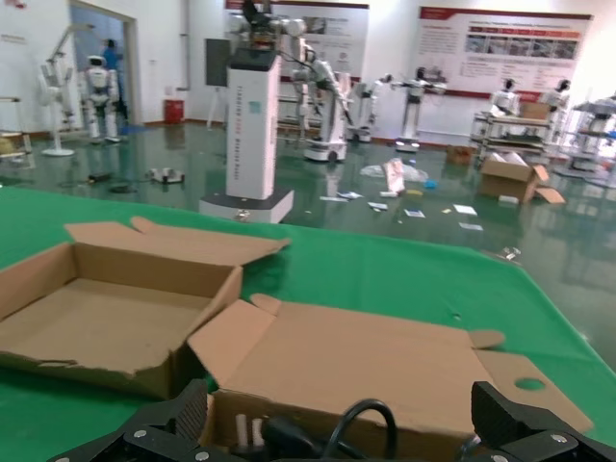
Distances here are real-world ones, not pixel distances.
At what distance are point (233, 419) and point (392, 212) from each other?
3368mm

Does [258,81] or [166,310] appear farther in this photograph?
[258,81]

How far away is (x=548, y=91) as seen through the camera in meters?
5.854

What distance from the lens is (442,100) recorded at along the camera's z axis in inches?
252.76

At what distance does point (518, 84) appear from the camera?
6.124 m

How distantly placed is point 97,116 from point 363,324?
5.928m

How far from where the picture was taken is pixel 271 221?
2.549 m

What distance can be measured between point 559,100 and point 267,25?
524.8 cm

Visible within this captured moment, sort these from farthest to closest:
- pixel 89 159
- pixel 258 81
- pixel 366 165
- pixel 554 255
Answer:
pixel 366 165, pixel 89 159, pixel 554 255, pixel 258 81

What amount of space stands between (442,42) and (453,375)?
698.5 centimetres

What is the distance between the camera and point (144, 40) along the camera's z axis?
6.005 m

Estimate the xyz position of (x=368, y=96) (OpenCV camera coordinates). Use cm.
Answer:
(101.5, -238.9, 658.4)

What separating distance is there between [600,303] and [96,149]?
5.636 meters

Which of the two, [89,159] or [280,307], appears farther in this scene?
[89,159]

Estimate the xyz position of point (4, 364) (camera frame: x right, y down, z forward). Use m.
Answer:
(-0.281, 0.120, 0.343)

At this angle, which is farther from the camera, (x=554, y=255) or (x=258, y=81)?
(x=554, y=255)

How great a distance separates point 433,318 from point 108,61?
6.507 metres

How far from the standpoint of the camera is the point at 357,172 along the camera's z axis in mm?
4947

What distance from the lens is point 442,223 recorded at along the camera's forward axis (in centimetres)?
334.1

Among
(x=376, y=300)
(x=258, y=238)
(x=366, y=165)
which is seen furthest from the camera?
(x=366, y=165)

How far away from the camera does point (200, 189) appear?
12.563ft

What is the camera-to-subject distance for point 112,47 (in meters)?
5.547

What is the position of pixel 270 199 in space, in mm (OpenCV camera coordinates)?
(-278, -238, 2687)
